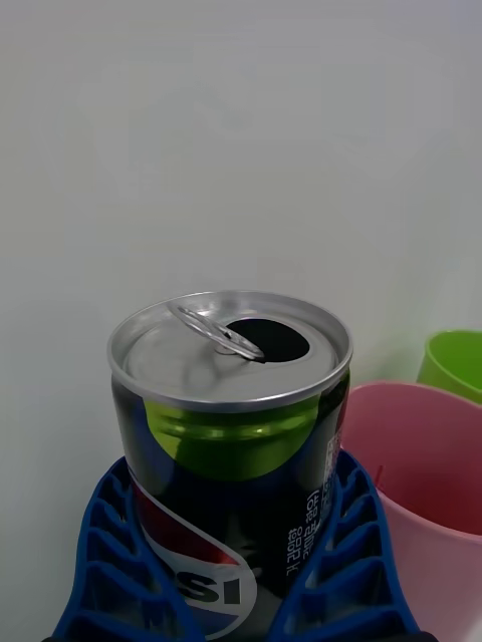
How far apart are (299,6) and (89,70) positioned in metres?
0.133

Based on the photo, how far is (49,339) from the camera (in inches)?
8.08

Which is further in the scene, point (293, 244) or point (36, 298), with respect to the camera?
point (293, 244)

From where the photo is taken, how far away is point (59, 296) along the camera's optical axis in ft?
0.657

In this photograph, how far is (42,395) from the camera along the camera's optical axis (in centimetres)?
21.4

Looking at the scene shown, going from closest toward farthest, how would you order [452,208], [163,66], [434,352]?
[163,66] → [452,208] → [434,352]

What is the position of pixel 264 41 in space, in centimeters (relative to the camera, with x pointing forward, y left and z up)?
(21.9, -1.4, 15.8)

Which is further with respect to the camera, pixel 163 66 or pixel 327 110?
pixel 327 110

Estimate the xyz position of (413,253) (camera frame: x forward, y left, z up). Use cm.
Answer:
(40.0, -17.7, 7.1)

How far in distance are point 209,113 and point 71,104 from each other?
73mm

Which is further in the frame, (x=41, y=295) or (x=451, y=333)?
(x=451, y=333)

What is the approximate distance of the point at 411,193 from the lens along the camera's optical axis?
0.357m

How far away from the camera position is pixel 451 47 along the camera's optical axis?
31.7cm

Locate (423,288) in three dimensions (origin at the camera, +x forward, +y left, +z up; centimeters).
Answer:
(44.4, -20.8, 3.9)

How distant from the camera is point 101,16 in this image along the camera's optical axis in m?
0.169

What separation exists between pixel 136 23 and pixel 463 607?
408 millimetres

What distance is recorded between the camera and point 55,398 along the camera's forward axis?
219 mm

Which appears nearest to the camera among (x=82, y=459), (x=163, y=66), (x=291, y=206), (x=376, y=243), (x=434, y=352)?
(x=163, y=66)

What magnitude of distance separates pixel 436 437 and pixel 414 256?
18.2 cm

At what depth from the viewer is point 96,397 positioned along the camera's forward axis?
9.28 inches

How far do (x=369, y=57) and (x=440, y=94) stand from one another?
4.01 inches

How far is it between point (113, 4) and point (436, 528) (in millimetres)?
324

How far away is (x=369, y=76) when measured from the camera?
10.83 inches
